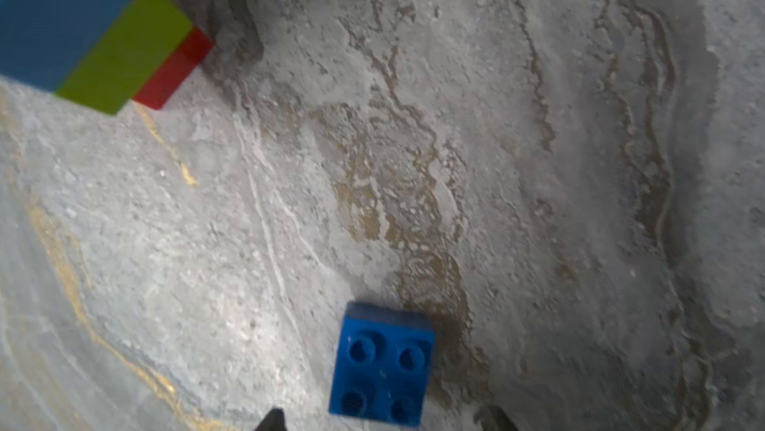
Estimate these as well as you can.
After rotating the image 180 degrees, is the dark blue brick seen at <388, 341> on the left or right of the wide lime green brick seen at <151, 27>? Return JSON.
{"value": "left"}
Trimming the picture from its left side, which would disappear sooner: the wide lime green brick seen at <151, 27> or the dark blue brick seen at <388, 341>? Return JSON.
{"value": "the wide lime green brick"}
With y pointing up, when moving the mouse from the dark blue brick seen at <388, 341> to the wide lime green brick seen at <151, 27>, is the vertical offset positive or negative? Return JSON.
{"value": "positive"}
